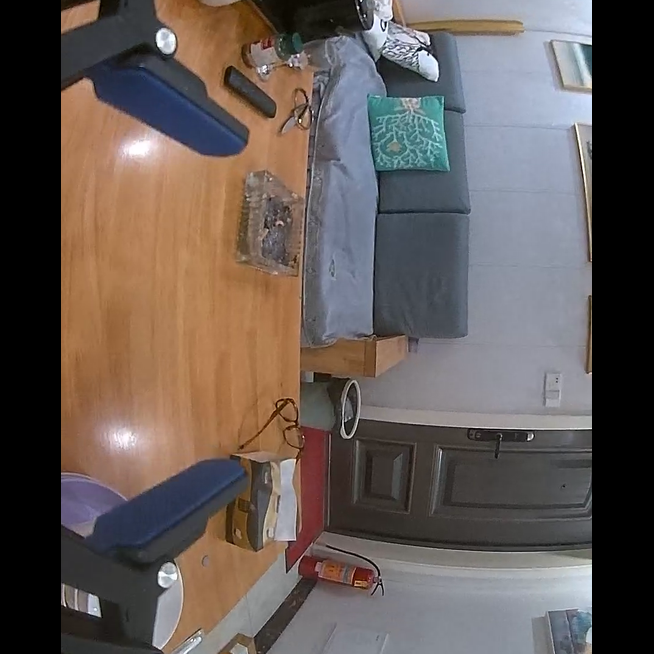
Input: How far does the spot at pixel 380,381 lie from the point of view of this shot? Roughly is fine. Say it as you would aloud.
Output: one hundred ninety-three centimetres
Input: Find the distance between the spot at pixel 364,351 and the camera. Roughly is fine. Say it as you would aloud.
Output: one hundred nineteen centimetres
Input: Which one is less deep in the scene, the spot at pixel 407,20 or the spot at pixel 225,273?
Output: the spot at pixel 225,273
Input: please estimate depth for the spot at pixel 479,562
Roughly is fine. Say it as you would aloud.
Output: one hundred seventy-nine centimetres
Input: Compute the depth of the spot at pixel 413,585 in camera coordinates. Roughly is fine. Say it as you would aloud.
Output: one hundred eighty centimetres
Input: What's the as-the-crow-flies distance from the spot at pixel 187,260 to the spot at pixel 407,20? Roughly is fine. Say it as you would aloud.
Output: two hundred twenty-seven centimetres
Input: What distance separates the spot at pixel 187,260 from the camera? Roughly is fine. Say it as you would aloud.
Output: forty-five centimetres
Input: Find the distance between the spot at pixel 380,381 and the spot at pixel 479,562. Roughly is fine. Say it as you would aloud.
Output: one hundred thirty-one centimetres
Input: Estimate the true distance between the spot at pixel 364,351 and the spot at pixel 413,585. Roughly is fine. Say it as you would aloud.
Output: one hundred sixty-five centimetres
